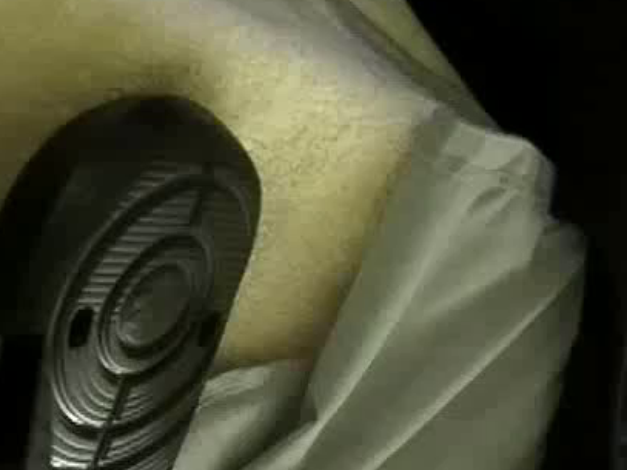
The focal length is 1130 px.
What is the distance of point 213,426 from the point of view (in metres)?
0.38

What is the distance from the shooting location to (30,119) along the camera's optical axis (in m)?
0.31

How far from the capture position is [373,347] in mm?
369

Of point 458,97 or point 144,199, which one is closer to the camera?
point 144,199

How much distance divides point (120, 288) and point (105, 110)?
0.161 feet

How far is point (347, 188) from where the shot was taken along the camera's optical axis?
363mm

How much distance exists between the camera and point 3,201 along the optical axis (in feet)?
1.02

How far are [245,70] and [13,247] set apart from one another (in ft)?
0.29

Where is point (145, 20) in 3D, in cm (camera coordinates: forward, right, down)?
(31.1, -4.7, -5.9)

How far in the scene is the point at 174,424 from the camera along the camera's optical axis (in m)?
0.34

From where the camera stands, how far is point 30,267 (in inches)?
11.25

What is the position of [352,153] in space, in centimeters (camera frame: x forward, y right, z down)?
(35.7, 1.1, -2.5)

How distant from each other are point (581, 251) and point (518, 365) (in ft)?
0.15

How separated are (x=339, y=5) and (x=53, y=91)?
0.433 ft

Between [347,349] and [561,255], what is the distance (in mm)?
83

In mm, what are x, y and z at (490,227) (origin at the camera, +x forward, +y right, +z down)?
(381, 56, -2)

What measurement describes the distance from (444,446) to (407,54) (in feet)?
0.46

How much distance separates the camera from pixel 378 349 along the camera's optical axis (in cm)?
37.4

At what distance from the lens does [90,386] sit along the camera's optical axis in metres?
0.31
